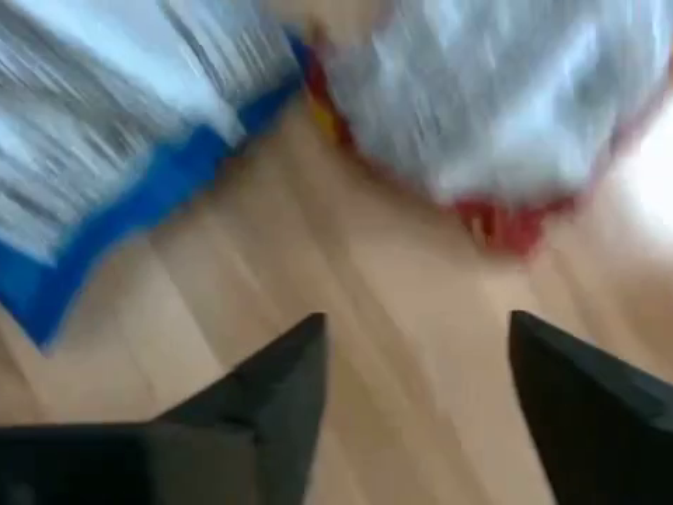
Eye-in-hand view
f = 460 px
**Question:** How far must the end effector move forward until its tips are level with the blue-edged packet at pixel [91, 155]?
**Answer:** 1.6cm

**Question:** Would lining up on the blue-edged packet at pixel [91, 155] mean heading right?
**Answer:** Nope

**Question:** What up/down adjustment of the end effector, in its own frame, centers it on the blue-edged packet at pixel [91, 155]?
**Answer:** 3.9cm up

